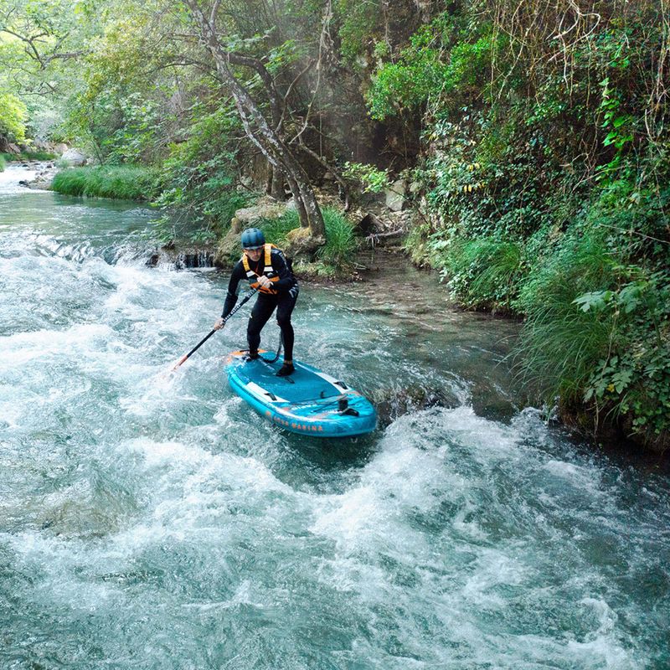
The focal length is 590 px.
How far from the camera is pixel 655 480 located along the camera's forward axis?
4.35 m

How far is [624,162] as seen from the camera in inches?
221

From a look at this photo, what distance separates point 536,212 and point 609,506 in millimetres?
4254

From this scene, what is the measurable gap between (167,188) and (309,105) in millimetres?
3393

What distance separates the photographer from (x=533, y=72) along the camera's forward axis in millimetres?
6262

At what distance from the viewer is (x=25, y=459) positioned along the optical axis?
4.62 m

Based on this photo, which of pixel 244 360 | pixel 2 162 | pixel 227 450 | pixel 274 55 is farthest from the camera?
pixel 2 162

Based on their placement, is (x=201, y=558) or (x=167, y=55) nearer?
(x=201, y=558)

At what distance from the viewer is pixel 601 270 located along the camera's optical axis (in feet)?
17.5

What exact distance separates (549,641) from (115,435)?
365 cm

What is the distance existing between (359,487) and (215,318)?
4221 millimetres

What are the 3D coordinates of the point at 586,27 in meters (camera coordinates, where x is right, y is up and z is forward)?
(2.64, 3.23, 6.16)

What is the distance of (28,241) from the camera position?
11.3 m

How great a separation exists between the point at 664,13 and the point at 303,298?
5.53 m

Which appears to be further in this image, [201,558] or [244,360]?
[244,360]

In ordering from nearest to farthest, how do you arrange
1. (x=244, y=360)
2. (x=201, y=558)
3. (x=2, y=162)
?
(x=201, y=558) < (x=244, y=360) < (x=2, y=162)

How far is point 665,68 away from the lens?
5.48 metres

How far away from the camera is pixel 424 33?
344 inches

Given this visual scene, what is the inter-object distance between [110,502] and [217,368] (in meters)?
2.39

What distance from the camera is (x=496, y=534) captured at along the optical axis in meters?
3.87

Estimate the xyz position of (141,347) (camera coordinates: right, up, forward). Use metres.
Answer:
(-2.27, -0.15, 6.87)

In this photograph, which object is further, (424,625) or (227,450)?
(227,450)

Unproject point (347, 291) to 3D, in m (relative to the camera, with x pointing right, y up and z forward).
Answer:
(0.20, 0.65, 8.87)
